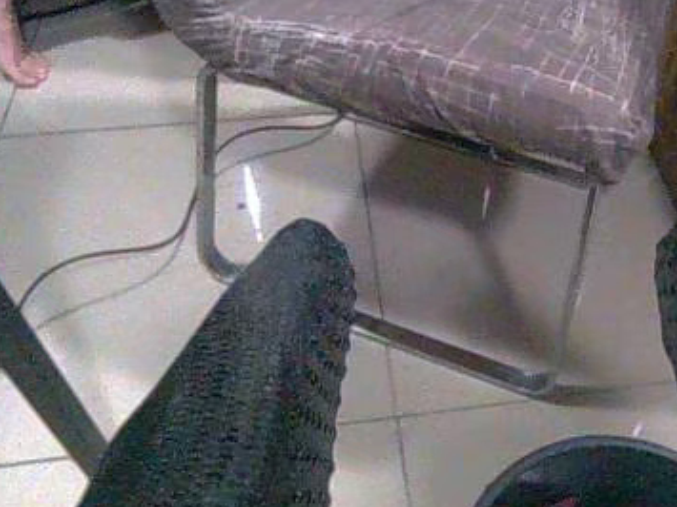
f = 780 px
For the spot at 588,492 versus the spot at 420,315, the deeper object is the spot at 420,315.
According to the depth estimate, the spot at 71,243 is 1.06 metres from the camera.
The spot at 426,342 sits 0.93 metres from the camera.
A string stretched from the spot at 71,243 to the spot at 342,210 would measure 0.35 metres.
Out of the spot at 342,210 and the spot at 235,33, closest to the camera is the spot at 235,33.
